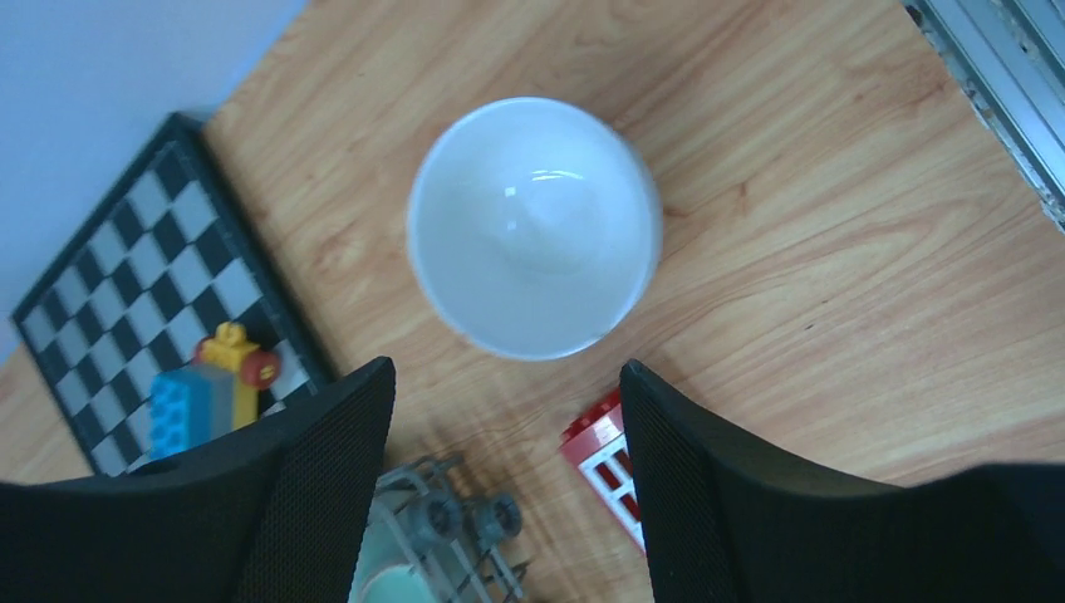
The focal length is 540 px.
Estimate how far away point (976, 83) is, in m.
0.247
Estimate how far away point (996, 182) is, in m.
0.248
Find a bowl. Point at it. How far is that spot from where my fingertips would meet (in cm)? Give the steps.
Where the fingertips would meet: pixel (505, 369), depth ~ 14.9 cm
Bowl: pixel (534, 216), depth ~ 30.2 cm
Ahead = object depth - fingertip depth = 30.2 - 14.9 = 15.3 cm
Right of the fingertips ~ 1.0 cm
Down from the fingertips ~ -6.5 cm
Total distance = sqrt(ahead**2 + right**2 + down**2) = sqrt(15.3**2 + 1.0**2 + (-6.5)**2) = 16.7 cm
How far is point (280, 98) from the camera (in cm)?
39.7
